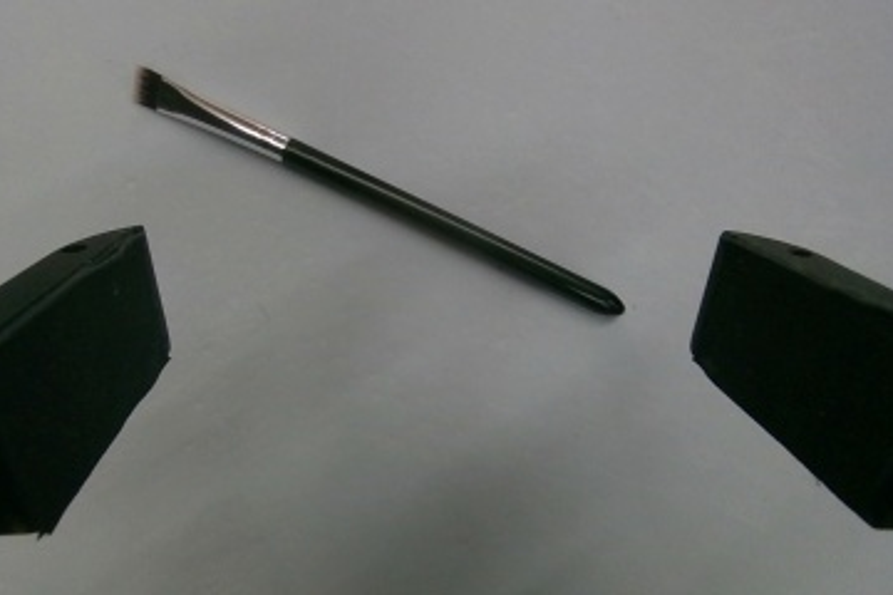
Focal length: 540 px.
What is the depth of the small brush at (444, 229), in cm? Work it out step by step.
Physical span ≈ 15.1 cm
Opposite edges: (138, 83), (619, 313)
Apparent span = √((619 − 138)² + (313 − 83)²) = 533 px
Depth = focal length × physical span ÷ apparent span = 540 × 15.1 ÷ 533 = 15.3 cm
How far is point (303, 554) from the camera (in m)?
0.13
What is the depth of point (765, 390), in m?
0.08
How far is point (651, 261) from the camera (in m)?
0.15
